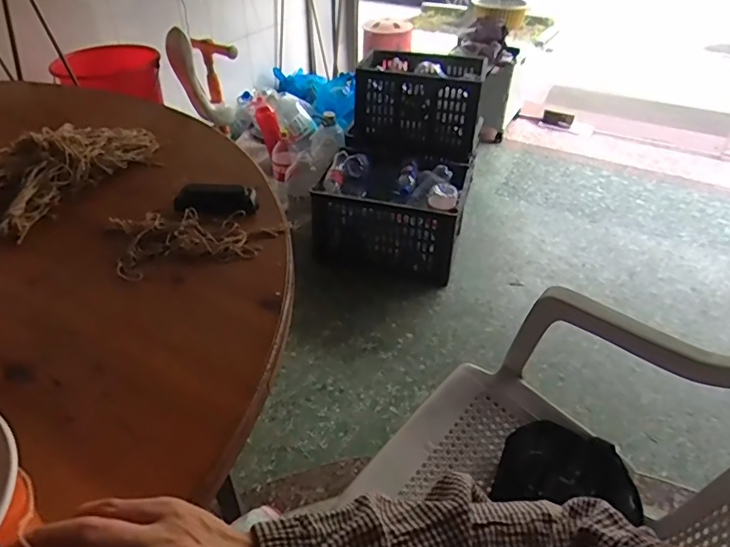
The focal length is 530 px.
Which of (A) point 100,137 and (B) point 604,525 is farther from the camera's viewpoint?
(A) point 100,137

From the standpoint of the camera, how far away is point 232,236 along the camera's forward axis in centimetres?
67.7

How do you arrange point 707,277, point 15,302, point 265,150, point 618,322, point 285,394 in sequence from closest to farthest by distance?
point 15,302
point 618,322
point 285,394
point 707,277
point 265,150

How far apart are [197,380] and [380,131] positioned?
150.9 cm

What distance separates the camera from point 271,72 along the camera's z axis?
2.634m

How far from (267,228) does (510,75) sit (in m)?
1.849

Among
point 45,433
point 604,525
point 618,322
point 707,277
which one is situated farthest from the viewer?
point 707,277

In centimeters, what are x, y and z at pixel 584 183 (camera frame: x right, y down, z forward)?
(94.6, -38.9, 228.2)

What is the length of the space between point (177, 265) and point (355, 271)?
3.842 feet

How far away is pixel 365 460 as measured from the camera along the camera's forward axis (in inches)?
50.50

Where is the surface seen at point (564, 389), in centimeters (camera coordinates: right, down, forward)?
(55.6, 32.4, 147.3)

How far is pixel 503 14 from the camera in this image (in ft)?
7.005

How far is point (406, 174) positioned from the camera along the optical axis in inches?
69.66

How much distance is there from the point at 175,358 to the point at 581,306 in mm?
603

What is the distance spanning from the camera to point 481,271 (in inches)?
70.73

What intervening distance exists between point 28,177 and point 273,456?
844 millimetres

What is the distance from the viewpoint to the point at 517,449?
0.824 meters

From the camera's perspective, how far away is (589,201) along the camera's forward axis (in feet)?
7.186

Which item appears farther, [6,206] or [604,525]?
[6,206]

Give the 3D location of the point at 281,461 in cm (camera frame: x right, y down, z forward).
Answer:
(-20.1, 45.0, 127.0)

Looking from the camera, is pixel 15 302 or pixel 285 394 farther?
pixel 285 394

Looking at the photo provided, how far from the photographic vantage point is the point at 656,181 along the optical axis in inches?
91.15

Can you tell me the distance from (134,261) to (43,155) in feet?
0.764
